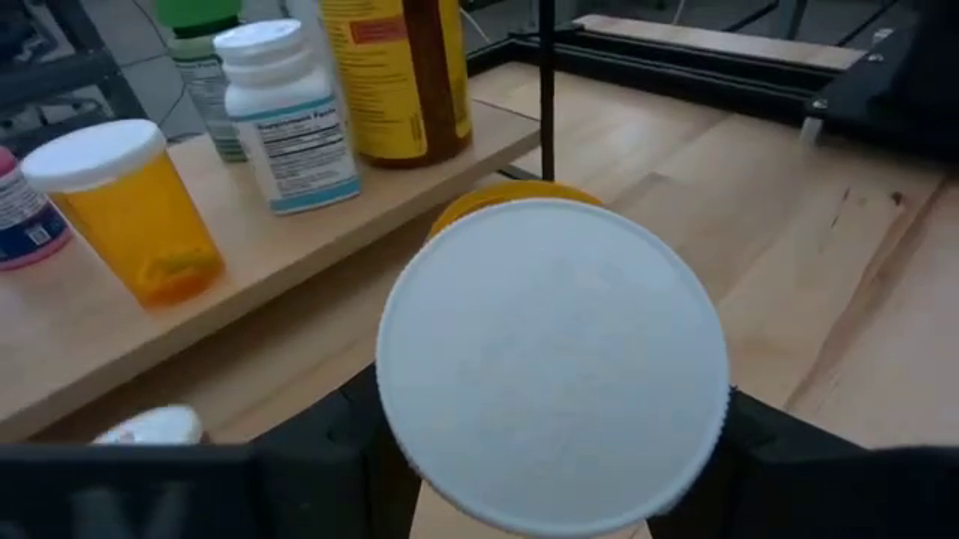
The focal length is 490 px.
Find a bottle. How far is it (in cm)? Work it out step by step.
Position in the image: (280, 102)
Endpoints: (237, 130), (335, 99)
Apparent size = √((335 − 237)² + (130 − 99)²) = 103 px
Real size ≈ 4.6 cm
Distance from the camera = focal length × real size ÷ apparent size = 490 × 4.6 ÷ 103 = 21.9 cm
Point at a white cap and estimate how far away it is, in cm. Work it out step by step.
Position in the image: (555, 361)
Endpoints: (376, 368), (728, 368)
Apparent size = 728 − 376 = 352 px
Real size ≈ 4.4 cm
Distance from the camera = focal length × real size ÷ apparent size = 490 × 4.4 ÷ 352 = 6.1 cm
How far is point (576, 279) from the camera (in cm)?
6.5
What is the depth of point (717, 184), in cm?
31.6
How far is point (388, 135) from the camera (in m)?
0.259
